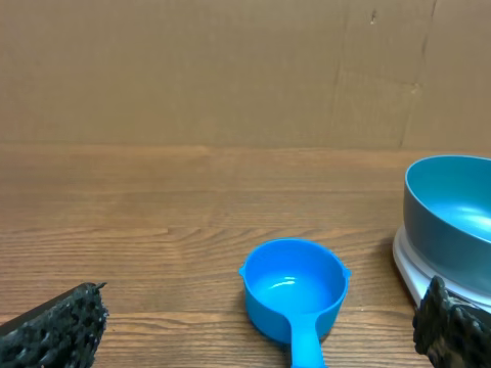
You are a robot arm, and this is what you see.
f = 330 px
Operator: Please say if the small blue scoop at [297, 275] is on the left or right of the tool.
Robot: right
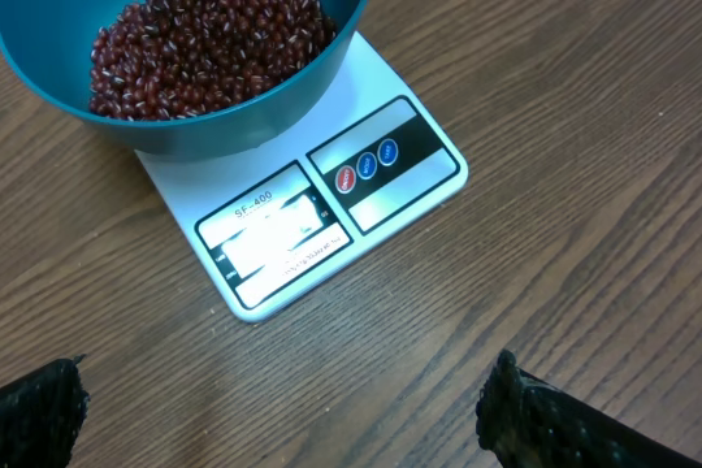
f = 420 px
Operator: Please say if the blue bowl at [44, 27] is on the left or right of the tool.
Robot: left
